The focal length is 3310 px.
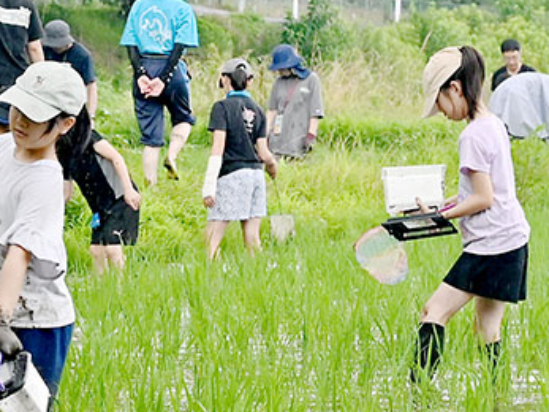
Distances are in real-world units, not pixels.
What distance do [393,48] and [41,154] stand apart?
47.3m

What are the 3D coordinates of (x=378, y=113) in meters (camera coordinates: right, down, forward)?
(1.29, -1.15, 41.10)

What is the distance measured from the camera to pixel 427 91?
1144cm

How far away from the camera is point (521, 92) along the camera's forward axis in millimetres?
27214

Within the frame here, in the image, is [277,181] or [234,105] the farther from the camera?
[277,181]

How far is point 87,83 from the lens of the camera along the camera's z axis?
18.1 metres

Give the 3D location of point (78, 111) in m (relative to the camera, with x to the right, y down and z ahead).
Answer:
(-0.52, -0.25, 8.89)

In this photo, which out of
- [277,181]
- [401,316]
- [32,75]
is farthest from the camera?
[277,181]

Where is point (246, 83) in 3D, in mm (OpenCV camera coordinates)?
(-162, -697, 18860)

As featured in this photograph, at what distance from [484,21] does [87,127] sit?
60.9m

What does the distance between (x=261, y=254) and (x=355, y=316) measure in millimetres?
5256

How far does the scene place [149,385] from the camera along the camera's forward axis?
33.6 feet

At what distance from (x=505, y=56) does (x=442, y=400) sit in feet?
51.4

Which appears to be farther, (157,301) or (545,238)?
(545,238)

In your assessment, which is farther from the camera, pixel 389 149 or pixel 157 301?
pixel 389 149

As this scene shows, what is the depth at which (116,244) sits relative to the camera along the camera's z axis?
1627 centimetres

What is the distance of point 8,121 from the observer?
956 cm

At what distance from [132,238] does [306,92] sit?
7.78 meters

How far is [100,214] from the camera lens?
638 inches

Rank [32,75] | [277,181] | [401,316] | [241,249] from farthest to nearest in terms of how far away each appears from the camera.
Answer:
[277,181]
[241,249]
[401,316]
[32,75]

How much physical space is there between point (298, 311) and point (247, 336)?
165cm

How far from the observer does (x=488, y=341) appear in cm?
1203

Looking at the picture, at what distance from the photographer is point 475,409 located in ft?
33.5
